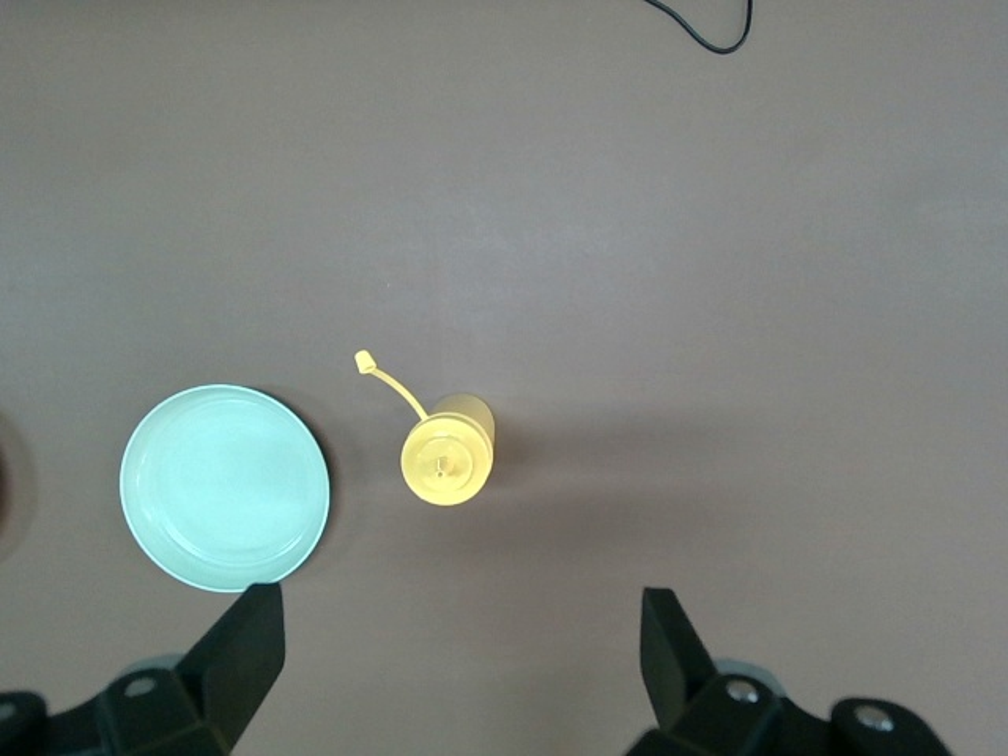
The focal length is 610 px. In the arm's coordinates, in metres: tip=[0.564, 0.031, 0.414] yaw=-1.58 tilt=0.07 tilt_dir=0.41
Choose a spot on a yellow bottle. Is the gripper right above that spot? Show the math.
Yellow bottle: at (446, 455)
Where the gripper would land: (504, 419)
Error right in the image ≈ -0.035 m
Error up in the image ≈ -0.003 m
Image right, in the arm's axes = (cos(yaw), sin(yaw)) = (cos(-1.58), sin(-1.58)) = (-0.009, -1.000)
Image up, in the arm's axes = (-sin(yaw), cos(yaw)) = (1.000, -0.009)
Move = error right · image right + error up · image up = -0.035 · (-0.009, -1.000) + (-0.003) · (1.000, -0.009) = (-0.003, 0.035) m
New position = tip + move = (0.564, 0.031) + (-0.003, 0.035) = (0.561, 0.066) m
Length of the move = √((-0.003)² + 0.035²) = 0.035 m
Lined up (within 0.02 m)? 0.035 ≥ 0.02, so no
